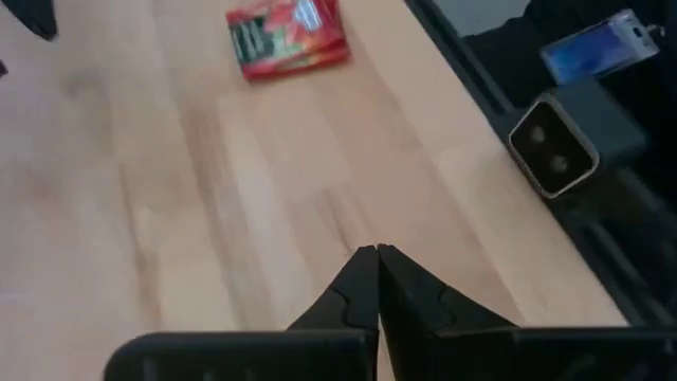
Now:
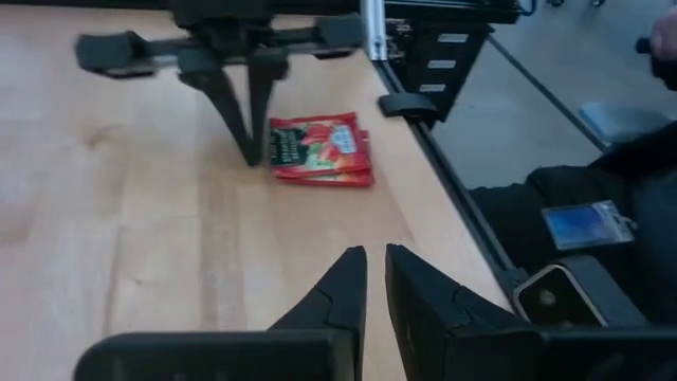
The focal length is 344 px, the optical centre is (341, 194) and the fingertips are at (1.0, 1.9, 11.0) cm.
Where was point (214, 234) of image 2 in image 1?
[202, 152]
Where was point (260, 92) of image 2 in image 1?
out of view
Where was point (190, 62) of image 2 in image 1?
out of view
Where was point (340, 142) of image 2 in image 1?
[304, 18]
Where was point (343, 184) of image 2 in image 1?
[317, 65]
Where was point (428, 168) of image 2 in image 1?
[411, 14]
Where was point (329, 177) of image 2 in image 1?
[300, 61]
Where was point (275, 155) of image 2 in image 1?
[241, 52]
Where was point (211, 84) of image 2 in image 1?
out of view
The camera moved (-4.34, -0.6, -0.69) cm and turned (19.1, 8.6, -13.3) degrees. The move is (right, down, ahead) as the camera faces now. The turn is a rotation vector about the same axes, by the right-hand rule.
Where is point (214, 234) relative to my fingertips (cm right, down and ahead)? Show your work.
Same point in image 1: (202, 152)
Lens distortion: small
Without the rotation = (202, 152) rotated by (-19.1, -8.6, 13.3) degrees = (139, 228)
Disparity in x = 139 - 214 = -75 px
Pixels from centre = 139 - 341 = -202 px
Depth = (focal length * move right - pixels from centre * move ahead) / disparity = (344 * (-4.34) - (-202) * (-0.69)) / (-75) = (-1492.96 - 139.38) / (-75) = -1632.34 / (-75) = 21.8 cm
Right of the camera = (x - centre x) * depth / focal length = (214 - 341) * 21.8 / 344 = -8.0 cm
Down from the camera = (y - centre y) * depth / focal length = (234 - 194) * 21.8 / 344 = 2.5 cm
Offset = (right, down, depth) - fingertips = (-8.0, 2.5, 21.8) - (1.0, 1.9, 11.0) = (-9.0, 0.6, 10.8) cm
Is that point where the fingertips would close? no
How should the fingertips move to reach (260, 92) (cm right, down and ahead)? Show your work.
Same point in image 1: out of view, so can't triangulate
Depth ~ 24.3 cm
Right of the camera = (x - centre x) * depth / focal length = (260 - 341) * 24.3 / 344 = -5.7 cm
Down from the camera = (y - centre y) * depth / focal length = (92 - 194) * 24.3 / 344 = -7.2 cm
Offset = (right, down, depth) - fingertips = (-5.7, -7.2, 24.3) - (1.0, 1.9, 11.0) = (-6.7, -9.1, 13.3) cm
Is that point where the fingertips would close? no
